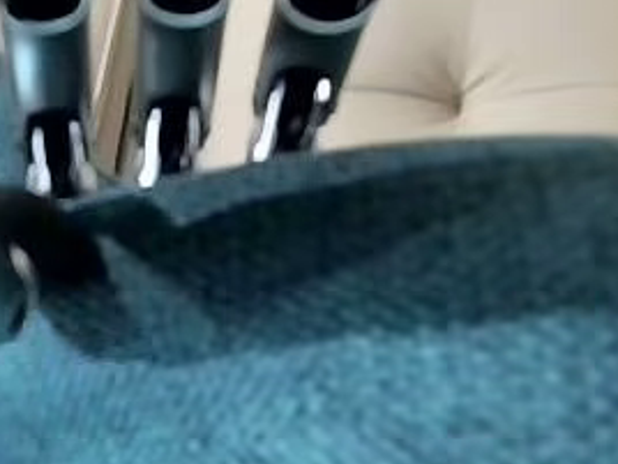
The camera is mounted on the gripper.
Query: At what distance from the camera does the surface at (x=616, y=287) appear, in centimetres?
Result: 9.2 centimeters
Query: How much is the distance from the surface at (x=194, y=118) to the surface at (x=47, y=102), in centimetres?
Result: 3.2 centimeters
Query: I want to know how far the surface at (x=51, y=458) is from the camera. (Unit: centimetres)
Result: 10.0 centimeters
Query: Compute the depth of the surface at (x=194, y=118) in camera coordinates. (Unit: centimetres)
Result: 15.4 centimeters
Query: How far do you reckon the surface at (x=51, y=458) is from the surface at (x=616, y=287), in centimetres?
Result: 7.5 centimeters
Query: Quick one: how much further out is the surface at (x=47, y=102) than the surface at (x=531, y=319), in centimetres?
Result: 4.4 centimeters
